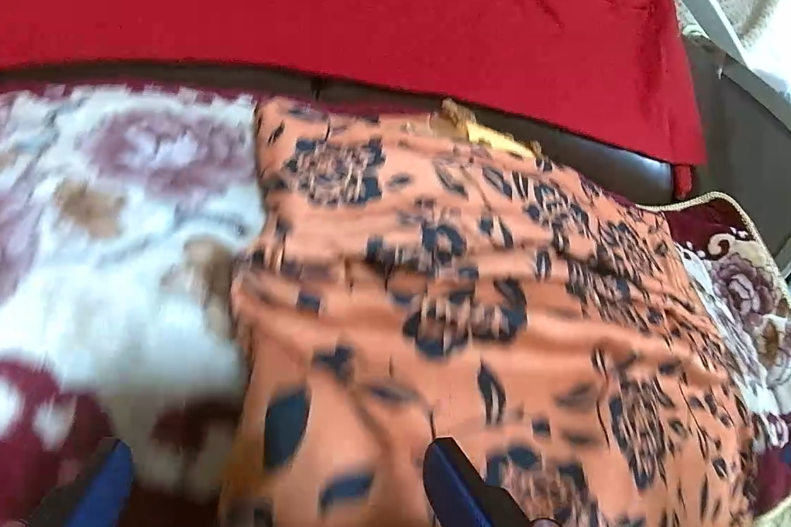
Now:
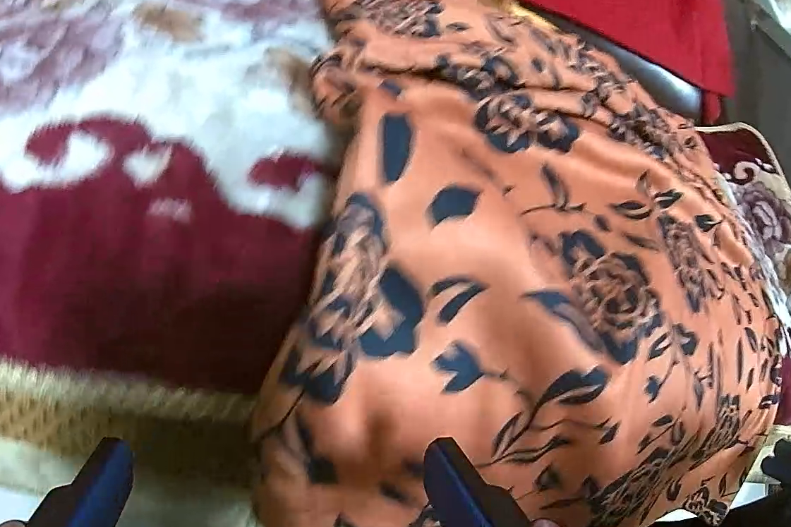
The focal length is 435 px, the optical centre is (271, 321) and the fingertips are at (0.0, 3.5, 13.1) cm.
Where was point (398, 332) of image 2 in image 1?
out of view
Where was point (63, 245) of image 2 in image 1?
out of view
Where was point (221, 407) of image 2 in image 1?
out of view
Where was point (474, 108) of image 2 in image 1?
[404, 316]
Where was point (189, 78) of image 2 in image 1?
[99, 300]
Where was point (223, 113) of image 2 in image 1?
[132, 346]
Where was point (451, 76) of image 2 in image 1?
[386, 260]
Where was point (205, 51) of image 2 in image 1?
[121, 252]
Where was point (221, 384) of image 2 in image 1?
out of view
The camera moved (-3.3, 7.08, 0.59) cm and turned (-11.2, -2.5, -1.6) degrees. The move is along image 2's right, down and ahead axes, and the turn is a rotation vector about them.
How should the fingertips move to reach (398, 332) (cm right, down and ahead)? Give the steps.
In image 1: out of view, so can't triangulate
Depth ≈ 14.3 cm
Right of the camera = (x - centre x) · depth / focal length = (398 - 271) · 14.3 / 435 = 4.2 cm
Down from the camera = (y - centre y) · depth / focal length = (332 - 321) · 14.3 / 435 = 0.4 cm
From the fingertips = (right, down, depth) - fingertips = (4.2, 0.4, 14.3) - (0.0, 3.5, 13.1) = (4.2, -3.1, 1.2) cm
Between the fingers? no
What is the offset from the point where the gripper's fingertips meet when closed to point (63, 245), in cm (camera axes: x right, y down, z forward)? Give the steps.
In image 1: out of view, so can't triangulate
Depth ≈ 14.7 cm
Right of the camera ≈ -7.8 cm
Down from the camera ≈ -2.8 cm
From the fingertips = (right, down, depth) - fingertips = (-7.8, -2.8, 14.7) - (0.0, 3.5, 13.1) = (-7.8, -6.3, 1.6) cm
Between the fingers? no
